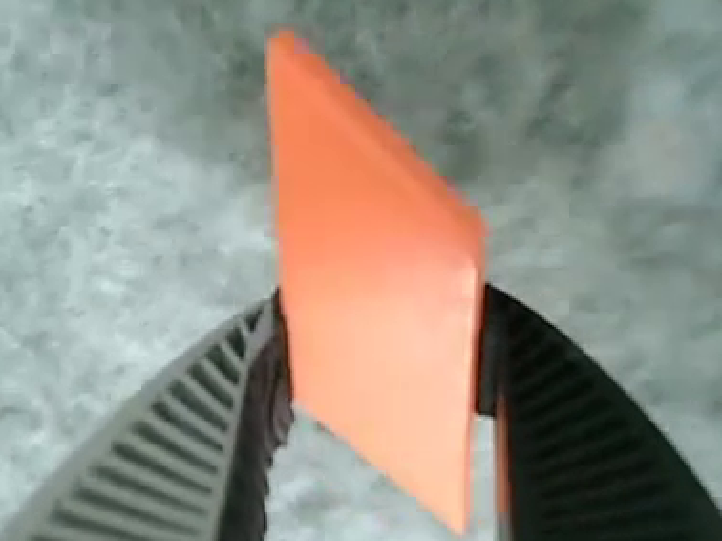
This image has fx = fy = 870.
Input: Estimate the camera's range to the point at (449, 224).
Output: The camera is 105 mm from the point at (449, 224).
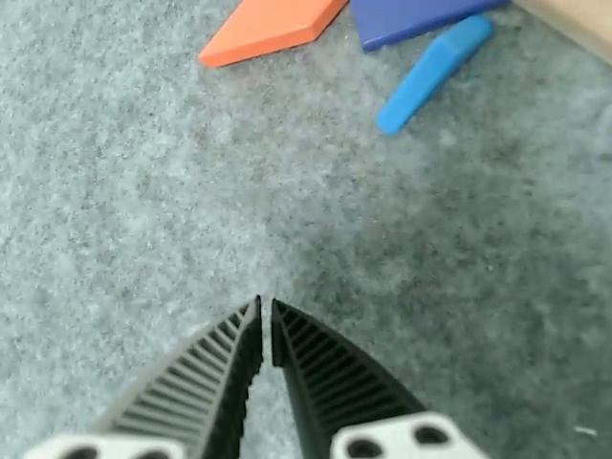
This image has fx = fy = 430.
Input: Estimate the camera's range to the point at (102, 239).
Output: The camera is 166 mm from the point at (102, 239).
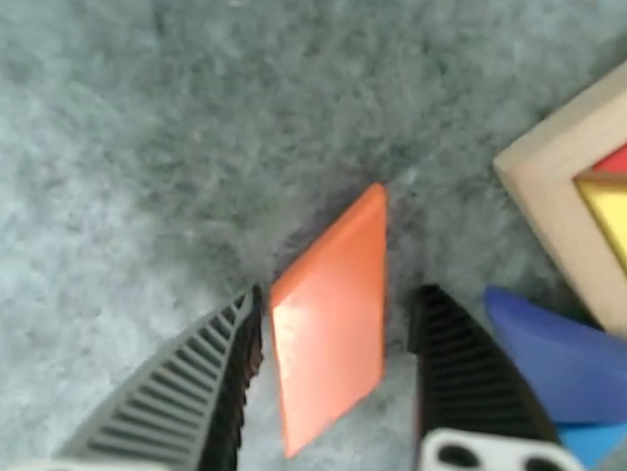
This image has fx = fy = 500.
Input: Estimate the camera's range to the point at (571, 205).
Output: The camera is 102 mm from the point at (571, 205).
